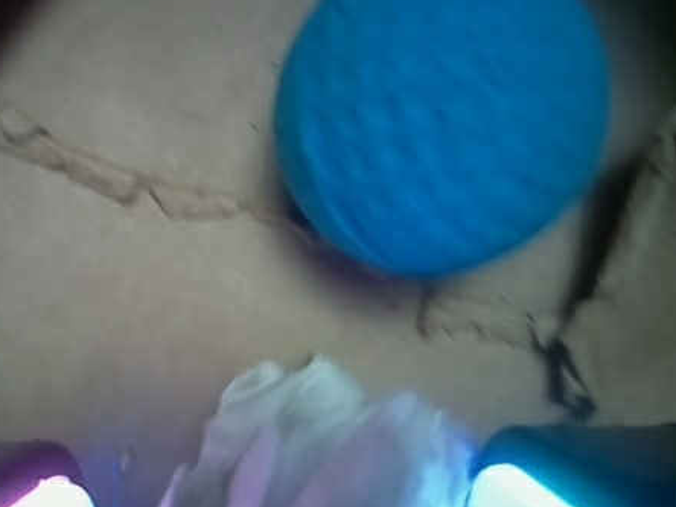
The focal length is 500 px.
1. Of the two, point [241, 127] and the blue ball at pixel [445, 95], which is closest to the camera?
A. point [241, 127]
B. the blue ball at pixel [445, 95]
B
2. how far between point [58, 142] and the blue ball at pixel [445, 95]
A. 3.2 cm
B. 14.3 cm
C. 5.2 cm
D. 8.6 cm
C
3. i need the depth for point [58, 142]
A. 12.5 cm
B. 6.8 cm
B
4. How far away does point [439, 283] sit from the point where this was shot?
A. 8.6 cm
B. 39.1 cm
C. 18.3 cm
A
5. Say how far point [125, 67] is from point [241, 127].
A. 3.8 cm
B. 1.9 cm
B
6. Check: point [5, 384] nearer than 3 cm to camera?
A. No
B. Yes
A
